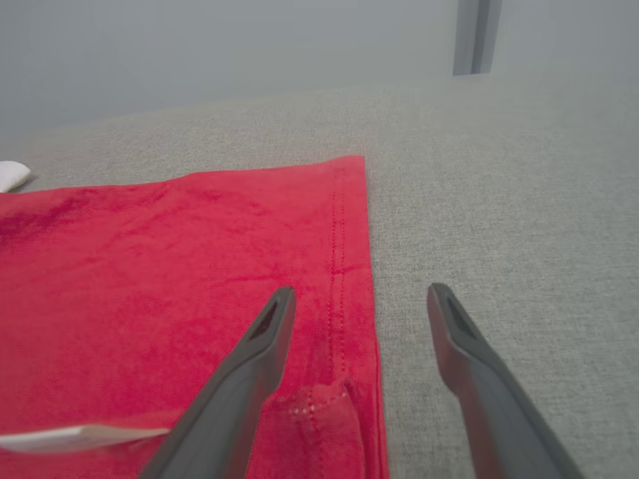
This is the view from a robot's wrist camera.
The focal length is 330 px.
### Need depth of the point at (420, 150) from the camera.
213 mm

### I'd like the distance from the camera to the point at (74, 39).
616 mm

### State how much farther from the camera the point at (132, 17) is than the point at (295, 239).
418 mm

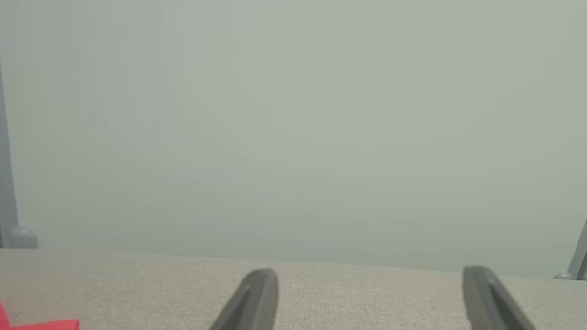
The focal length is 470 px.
### Need depth of the point at (216, 248) from the camera.
815 mm

### I'd like the distance from the camera to the point at (524, 217).
806 mm

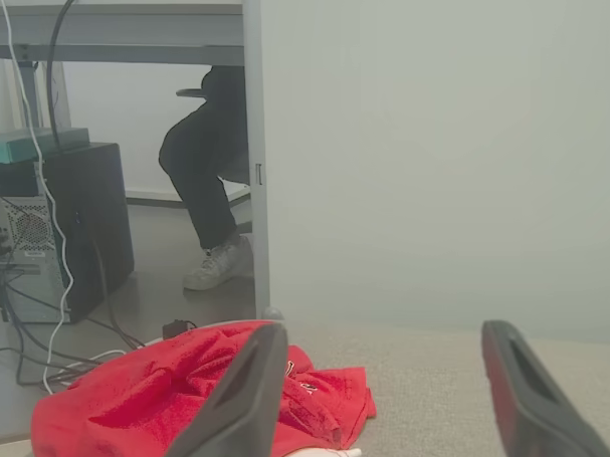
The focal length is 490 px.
### Need depth of the point at (539, 447) from the camera.
67 mm

### I'd like the distance from the camera to the point at (112, 282).
1843 mm

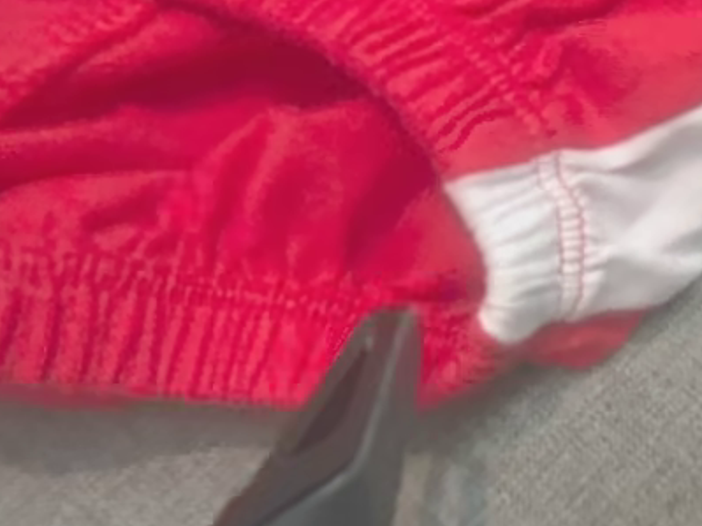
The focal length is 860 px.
### Need depth of the point at (219, 39) from the camera.
140 mm

### I'd like the distance from the camera to the point at (182, 67).
143 mm

